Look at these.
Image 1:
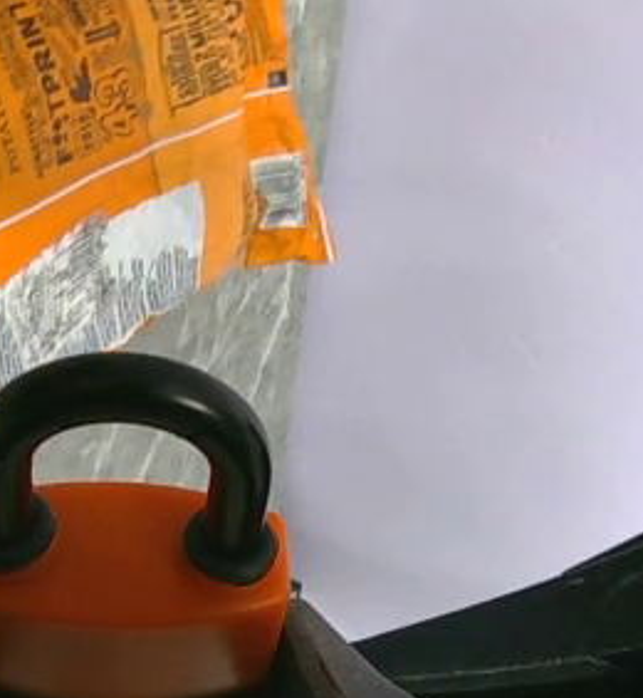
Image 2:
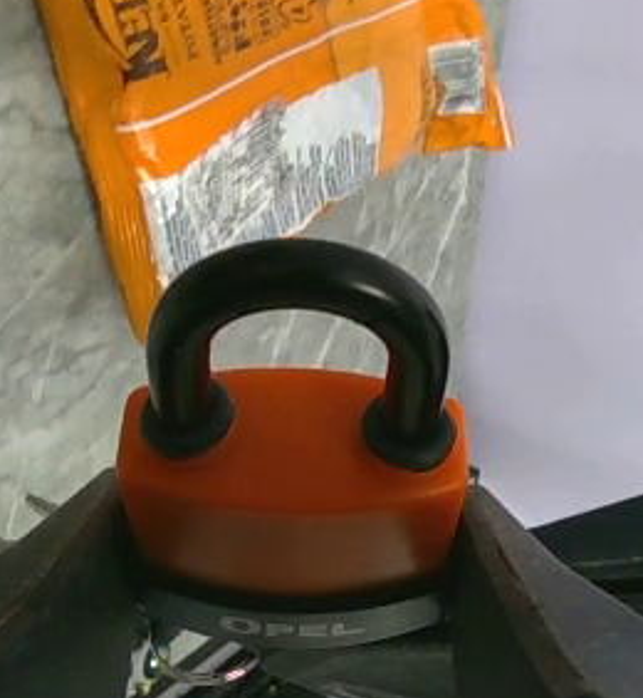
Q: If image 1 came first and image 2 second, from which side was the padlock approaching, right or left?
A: Left.
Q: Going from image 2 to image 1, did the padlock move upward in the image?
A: No.
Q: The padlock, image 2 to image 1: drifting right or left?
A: Left.
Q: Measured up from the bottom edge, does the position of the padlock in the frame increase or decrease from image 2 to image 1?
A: Decrease.
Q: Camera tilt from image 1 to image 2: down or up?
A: Down.
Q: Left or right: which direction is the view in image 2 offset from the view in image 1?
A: Left.
